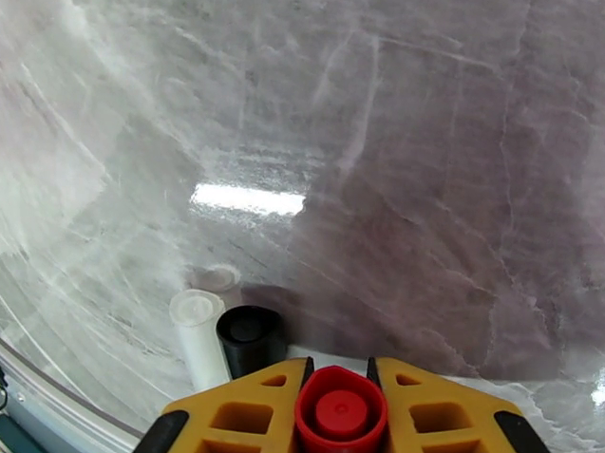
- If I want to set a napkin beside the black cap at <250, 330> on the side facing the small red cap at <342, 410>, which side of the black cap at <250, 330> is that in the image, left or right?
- Right
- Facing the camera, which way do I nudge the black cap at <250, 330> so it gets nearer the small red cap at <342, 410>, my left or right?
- Left
